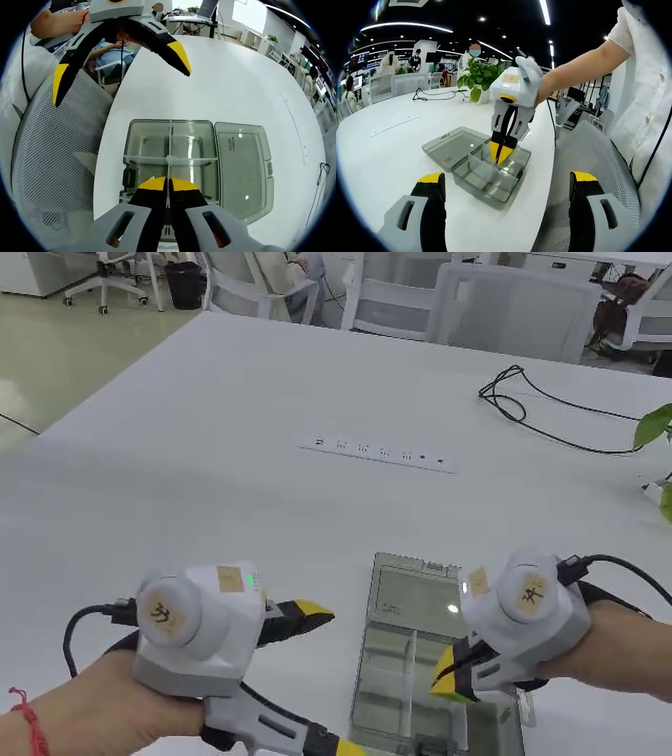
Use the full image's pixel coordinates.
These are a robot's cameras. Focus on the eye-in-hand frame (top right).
closer: the spot at (444, 104) or the box at pixel (462, 179): the box at pixel (462, 179)
closer: the spot at (536, 83) or the spot at (451, 158): the spot at (536, 83)
closer: the spot at (450, 103) or the spot at (548, 58): the spot at (450, 103)
closer: the spot at (549, 38) or the spot at (564, 203): the spot at (564, 203)
the spot at (451, 158) / the spot at (564, 203) distance: 10.6 inches
est. distance the box at pixel (462, 179) to the spot at (444, 104): 22.4 inches
the spot at (536, 83) / the spot at (549, 38) distance: 176.1 inches
